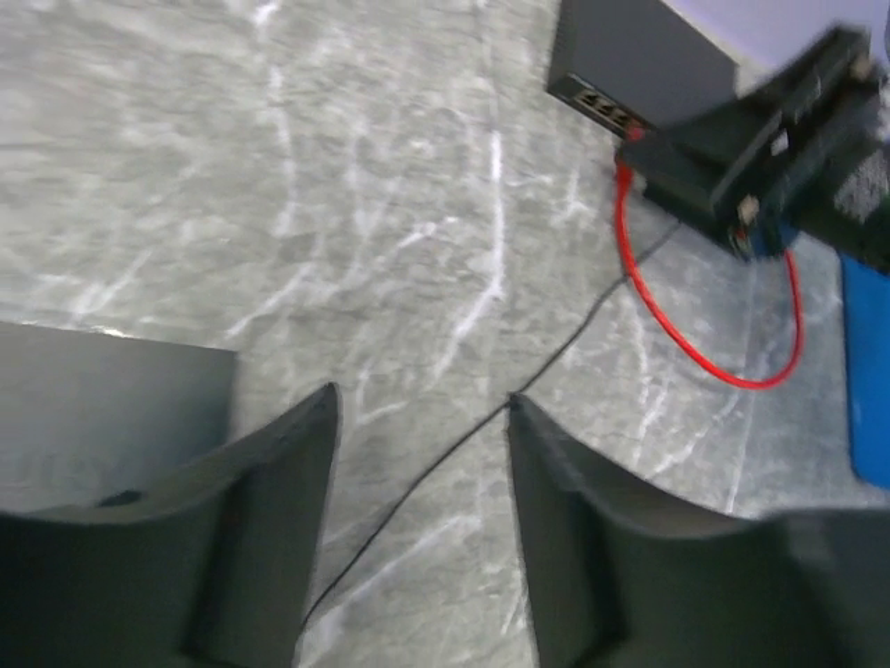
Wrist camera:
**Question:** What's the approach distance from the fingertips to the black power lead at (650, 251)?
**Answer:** 21cm.

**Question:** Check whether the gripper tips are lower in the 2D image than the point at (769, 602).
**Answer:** No.

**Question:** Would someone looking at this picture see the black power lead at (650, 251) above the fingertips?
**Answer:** Yes.

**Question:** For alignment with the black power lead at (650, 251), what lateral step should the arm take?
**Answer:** Should be 15cm right.

